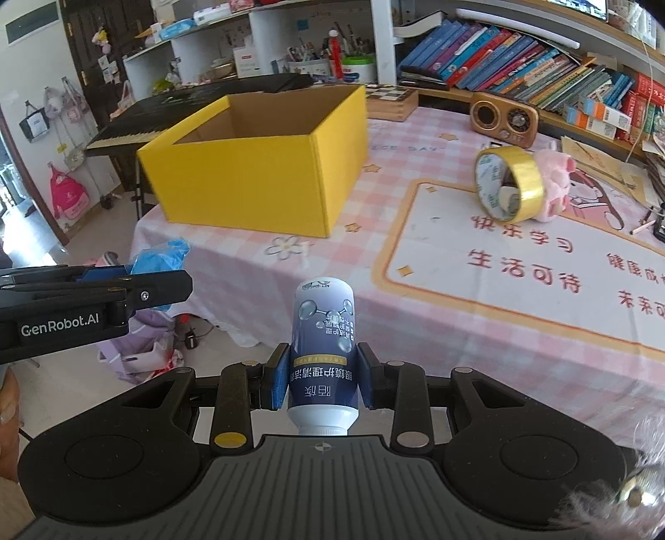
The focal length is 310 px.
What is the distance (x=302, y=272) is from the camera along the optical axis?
297mm

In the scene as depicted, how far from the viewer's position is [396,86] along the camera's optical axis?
615 mm

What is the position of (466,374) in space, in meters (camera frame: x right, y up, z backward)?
(0.044, -0.029, -0.083)

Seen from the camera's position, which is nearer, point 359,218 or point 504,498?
point 504,498

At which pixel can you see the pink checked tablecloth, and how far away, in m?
(291, 266), 0.305 m

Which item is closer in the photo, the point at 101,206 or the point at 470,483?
the point at 470,483

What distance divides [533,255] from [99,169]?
272.5 centimetres

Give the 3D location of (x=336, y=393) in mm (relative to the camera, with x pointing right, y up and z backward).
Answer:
(6, -45, -113)

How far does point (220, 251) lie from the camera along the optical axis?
1.101ft

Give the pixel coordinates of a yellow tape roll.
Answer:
[509,185]

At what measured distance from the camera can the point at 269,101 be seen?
0.425 meters

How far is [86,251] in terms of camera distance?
1724 mm

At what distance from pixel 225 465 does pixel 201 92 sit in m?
1.029

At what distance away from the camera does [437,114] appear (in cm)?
58.1

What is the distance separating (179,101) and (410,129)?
74.1cm

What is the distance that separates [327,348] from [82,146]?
2622 mm

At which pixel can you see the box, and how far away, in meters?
[258, 179], 0.291 meters

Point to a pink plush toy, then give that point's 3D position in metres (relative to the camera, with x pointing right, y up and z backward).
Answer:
[553,183], at (0.272, 0.109, -0.277)

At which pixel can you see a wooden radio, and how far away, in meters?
(505,119), 0.438 meters

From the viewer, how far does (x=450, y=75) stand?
0.599m

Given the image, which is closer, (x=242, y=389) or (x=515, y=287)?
(x=242, y=389)

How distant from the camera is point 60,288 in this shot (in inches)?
3.30
